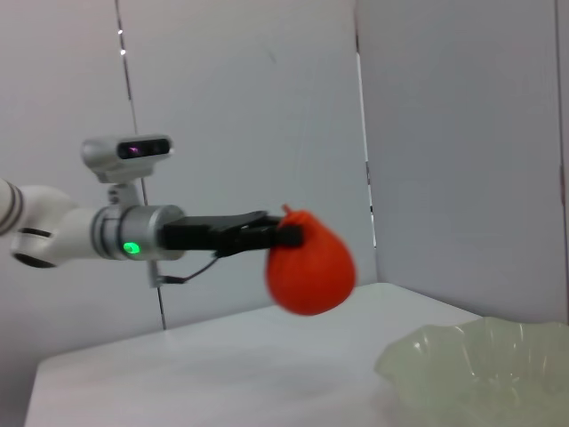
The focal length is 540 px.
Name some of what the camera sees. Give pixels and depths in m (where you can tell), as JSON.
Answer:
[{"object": "clamped orange", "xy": [309, 264]}, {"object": "worktop", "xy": [204, 374], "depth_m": 0.686}]

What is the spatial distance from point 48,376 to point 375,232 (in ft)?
1.929

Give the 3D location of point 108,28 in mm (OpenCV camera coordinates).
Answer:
(-266, -272, 793)

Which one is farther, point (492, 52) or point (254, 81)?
point (254, 81)

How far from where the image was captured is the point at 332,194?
970 mm

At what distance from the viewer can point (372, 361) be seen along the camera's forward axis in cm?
66.3

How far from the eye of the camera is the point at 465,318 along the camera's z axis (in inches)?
30.69

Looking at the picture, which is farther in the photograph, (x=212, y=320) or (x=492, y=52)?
(x=212, y=320)

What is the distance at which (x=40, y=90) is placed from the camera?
0.766m

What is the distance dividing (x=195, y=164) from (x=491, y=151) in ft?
1.457

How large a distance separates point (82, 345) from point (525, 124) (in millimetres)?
709

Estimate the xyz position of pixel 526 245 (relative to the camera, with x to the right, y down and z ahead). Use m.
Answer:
(0.306, 0.039, 0.703)

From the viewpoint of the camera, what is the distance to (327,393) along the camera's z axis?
592 millimetres

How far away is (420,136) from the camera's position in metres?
0.847

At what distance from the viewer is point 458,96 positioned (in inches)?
29.88

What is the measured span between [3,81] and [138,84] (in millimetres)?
180

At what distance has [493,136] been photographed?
0.717 meters

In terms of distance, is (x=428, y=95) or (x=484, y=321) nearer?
(x=484, y=321)
